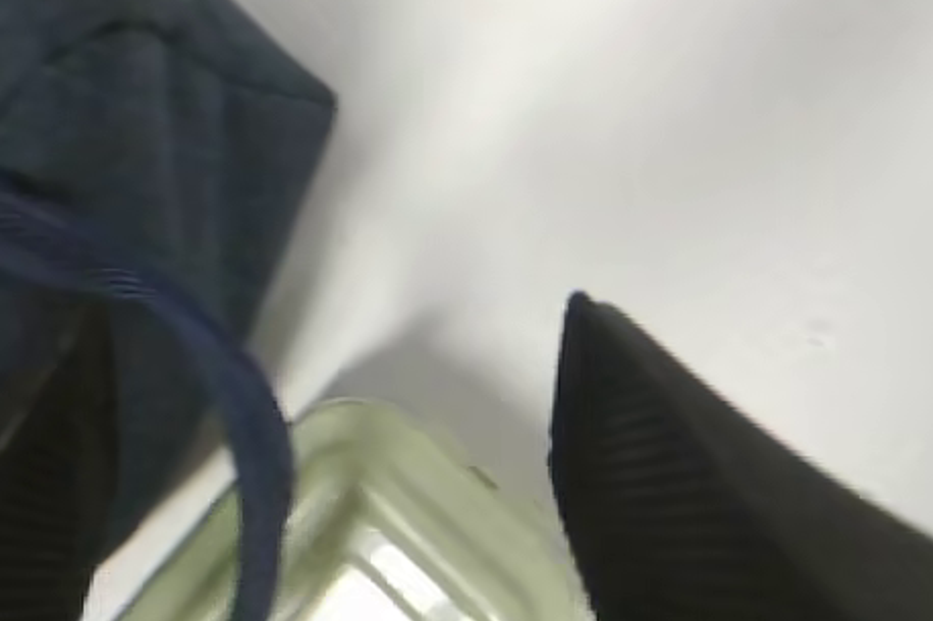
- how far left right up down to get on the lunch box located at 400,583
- Right 0.020 m, down 0.150 m.
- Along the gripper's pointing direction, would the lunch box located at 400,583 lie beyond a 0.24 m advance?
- No.
